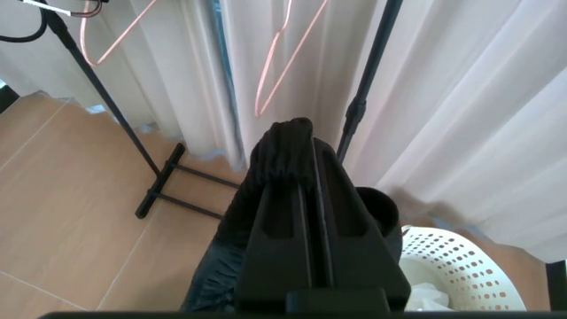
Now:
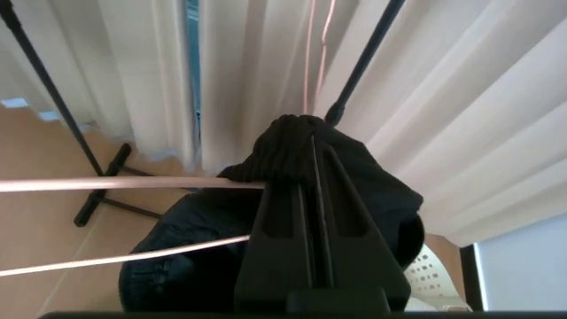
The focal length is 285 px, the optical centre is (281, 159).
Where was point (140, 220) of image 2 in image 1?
[191, 215]
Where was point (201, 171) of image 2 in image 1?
[246, 169]
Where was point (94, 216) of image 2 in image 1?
[152, 210]
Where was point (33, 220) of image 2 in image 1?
[104, 211]
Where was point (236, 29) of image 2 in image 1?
[261, 27]
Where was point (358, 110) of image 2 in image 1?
[400, 103]
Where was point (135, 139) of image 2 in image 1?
[185, 140]
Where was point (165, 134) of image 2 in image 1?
[212, 134]
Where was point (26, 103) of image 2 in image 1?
[103, 108]
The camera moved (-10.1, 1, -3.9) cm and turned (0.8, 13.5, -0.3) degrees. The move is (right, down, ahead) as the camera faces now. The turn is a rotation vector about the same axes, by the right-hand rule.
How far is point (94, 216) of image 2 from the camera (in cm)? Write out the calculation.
In image 1: (152, 210)
Lens distortion: small
Without the rotation = (152, 210) rotated by (-0.8, -13.5, 0.3) degrees = (59, 221)
Disparity in x = 59 - 94 = -35 px
Pixels from centre = 59 - 281 = -222 px
Depth = (focal length * move right - pixels from centre * move ahead) / disparity = (285 * (-10.1) - (-222) * (-3.9)) / (-35) = (-2878.5 - 865.8) / (-35) = -3744.3 / (-35) = 107.0 cm
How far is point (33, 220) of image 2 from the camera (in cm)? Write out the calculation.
In image 1: (104, 211)
Lens distortion: too large to triangulate
Depth ~ 101.5 cm
